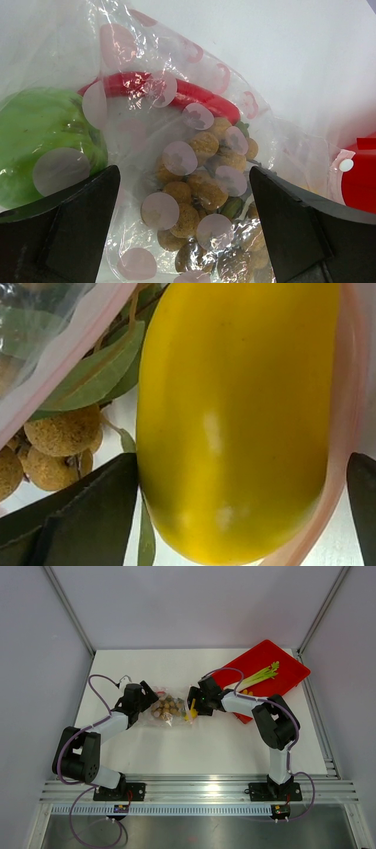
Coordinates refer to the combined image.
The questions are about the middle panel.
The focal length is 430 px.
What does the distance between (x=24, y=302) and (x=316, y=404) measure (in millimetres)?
117

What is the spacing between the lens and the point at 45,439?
0.578 feet

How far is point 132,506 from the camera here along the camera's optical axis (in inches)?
5.74

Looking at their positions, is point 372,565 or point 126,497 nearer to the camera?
point 372,565

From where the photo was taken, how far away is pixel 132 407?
0.21 meters

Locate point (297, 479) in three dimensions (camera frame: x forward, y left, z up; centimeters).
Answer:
(11.7, -3.0, -1.5)

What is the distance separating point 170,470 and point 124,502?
0.03 meters

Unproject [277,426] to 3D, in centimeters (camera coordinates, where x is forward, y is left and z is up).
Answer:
(11.1, -2.3, 0.0)

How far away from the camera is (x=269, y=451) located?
11.2 cm

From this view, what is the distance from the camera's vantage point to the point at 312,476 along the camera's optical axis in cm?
12.0

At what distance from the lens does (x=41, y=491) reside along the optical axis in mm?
306

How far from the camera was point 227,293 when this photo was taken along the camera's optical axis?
0.10 meters

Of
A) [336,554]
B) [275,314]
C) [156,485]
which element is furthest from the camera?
[336,554]

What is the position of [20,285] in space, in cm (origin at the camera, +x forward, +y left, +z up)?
(16.9, 6.3, 5.2)

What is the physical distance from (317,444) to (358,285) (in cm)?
5.1

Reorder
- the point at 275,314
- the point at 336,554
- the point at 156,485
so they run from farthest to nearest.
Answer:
1. the point at 336,554
2. the point at 156,485
3. the point at 275,314

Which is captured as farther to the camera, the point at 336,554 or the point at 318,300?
the point at 336,554

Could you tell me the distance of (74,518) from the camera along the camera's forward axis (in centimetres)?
9.9

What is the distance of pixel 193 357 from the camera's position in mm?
108

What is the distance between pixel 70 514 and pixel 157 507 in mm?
35

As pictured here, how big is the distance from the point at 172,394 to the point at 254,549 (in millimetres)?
50

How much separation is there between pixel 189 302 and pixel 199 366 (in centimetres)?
1.6
